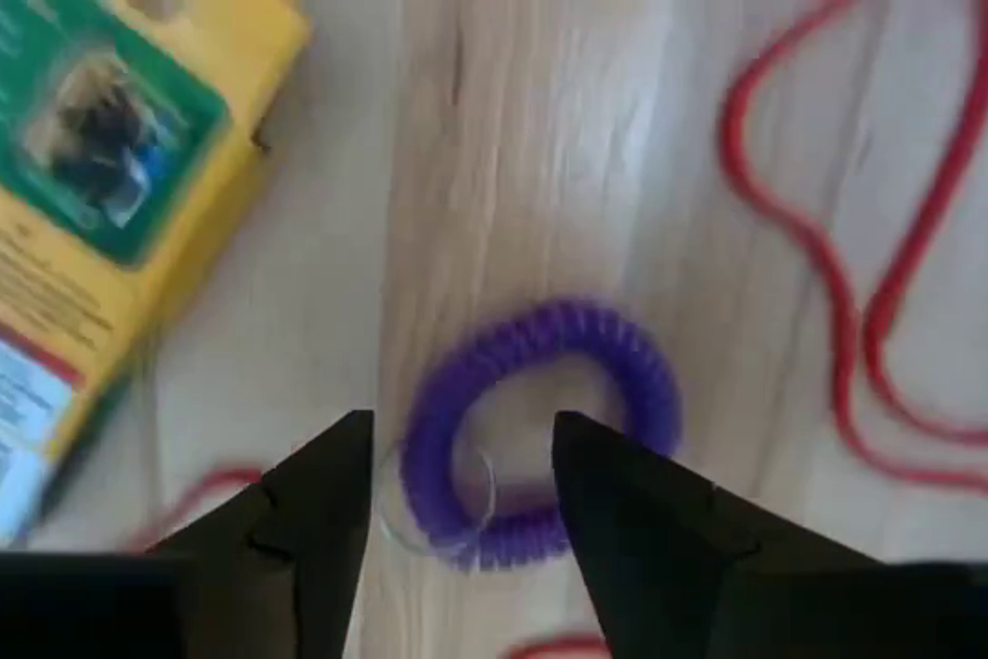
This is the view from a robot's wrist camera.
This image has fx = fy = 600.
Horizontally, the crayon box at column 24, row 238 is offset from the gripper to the left.
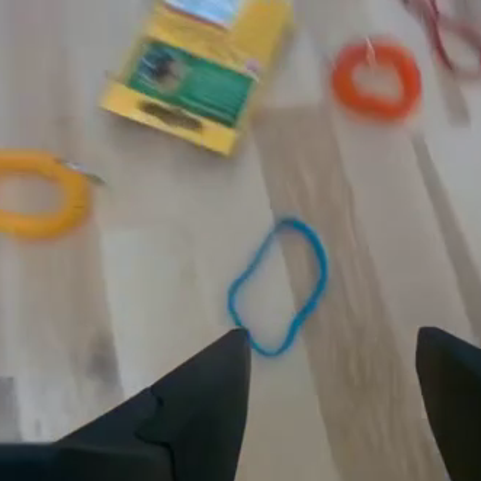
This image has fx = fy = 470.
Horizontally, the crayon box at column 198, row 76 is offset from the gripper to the left.
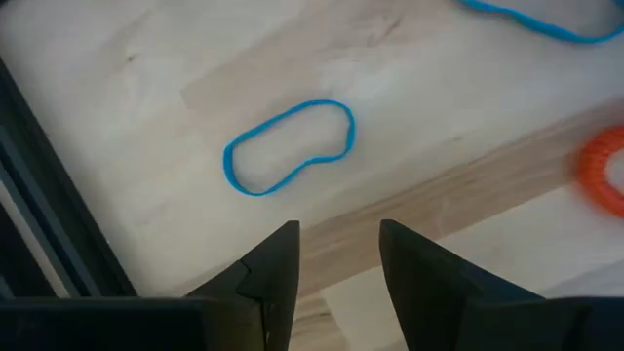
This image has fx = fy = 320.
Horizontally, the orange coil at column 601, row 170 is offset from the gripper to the right.
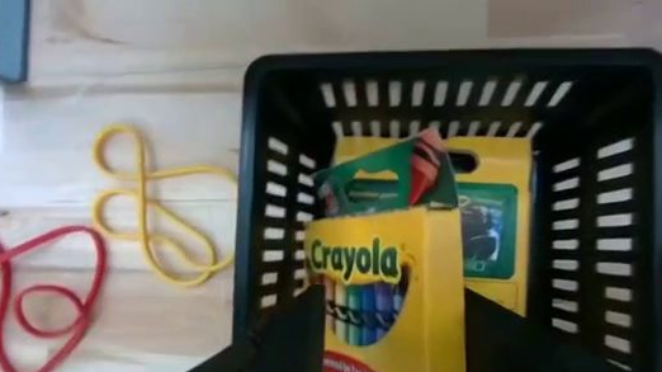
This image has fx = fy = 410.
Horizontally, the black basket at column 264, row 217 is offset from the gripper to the left.
